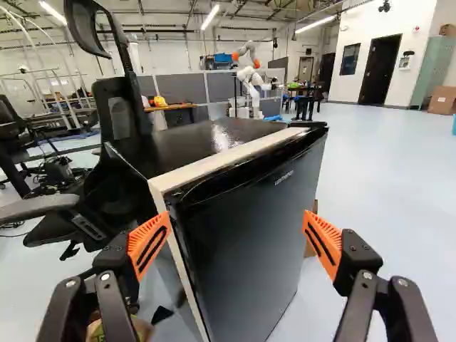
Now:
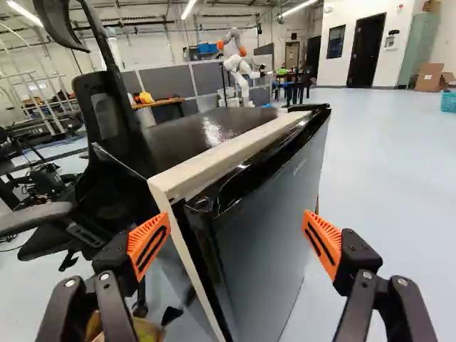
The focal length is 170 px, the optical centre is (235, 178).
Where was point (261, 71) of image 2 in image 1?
[272, 84]
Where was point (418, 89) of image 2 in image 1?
[431, 111]
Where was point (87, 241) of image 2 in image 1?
[89, 234]
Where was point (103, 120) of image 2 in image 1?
[117, 120]
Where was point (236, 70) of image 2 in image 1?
[249, 81]
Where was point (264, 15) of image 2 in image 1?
[281, 30]
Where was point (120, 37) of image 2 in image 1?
[142, 42]
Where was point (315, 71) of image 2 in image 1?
[328, 86]
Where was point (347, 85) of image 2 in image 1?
[358, 102]
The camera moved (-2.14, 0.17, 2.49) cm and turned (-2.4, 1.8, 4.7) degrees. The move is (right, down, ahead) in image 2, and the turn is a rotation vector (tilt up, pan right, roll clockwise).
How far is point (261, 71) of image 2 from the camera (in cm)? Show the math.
In image 1: (272, 84)
Lens distortion: small
Without the rotation = (272, 84) rotated by (2.4, -1.8, -4.7) degrees = (259, 72)
Parallax in x = 259 - 261 = -2 px, too small to triangulate
Depth: about 252.8 cm
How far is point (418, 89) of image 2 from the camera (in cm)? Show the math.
In image 1: (431, 111)
Lens distortion: too large to triangulate
Depth: about 443.0 cm
